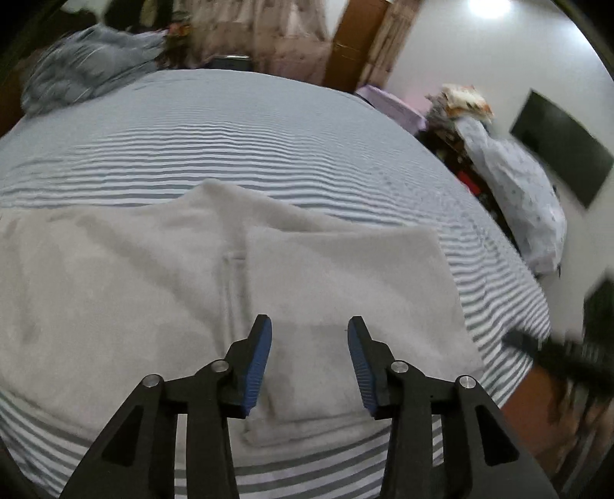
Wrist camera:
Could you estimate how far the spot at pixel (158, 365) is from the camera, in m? Around 0.131 m.
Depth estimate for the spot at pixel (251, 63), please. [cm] Around 230.5 cm.
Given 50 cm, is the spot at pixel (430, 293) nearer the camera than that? Yes.
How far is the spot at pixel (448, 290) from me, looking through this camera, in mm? Around 238 mm.
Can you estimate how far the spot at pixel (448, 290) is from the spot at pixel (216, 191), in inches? Around 11.0 in.
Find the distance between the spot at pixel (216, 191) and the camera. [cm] Around 22.8 cm.
